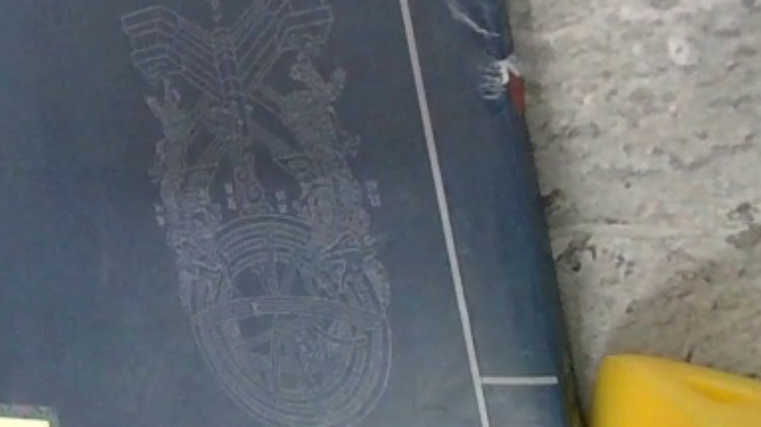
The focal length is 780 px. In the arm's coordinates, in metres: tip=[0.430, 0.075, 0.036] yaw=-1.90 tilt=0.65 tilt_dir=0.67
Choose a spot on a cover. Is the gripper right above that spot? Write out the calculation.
Cover: at (183, 223)
Where the gripper would land: (323, 361)
Offset right in the image ≈ -0.022 m
Offset up in the image ≈ 0.017 m
Image right, in the arm's axes = (cos(yaw), sin(yaw)) = (cos(-1.90), sin(-1.90)) = (-0.323, -0.946)
Image up, in the arm's axes = (-sin(yaw), cos(yaw)) = (0.946, -0.323)
Move = offset right · image right + offset up · image up = -0.022 · (-0.323, -0.946) + 0.017 · (0.946, -0.323) = (0.023, 0.015) m
Goal = tip + move = (0.430, 0.075) + (0.023, 0.015) = (0.453, 0.090) m
Length of the move = √(0.023² + 0.015²) = 0.027 m
Lined up (within 0.02 m)? 0.027 ≥ 0.02, so no
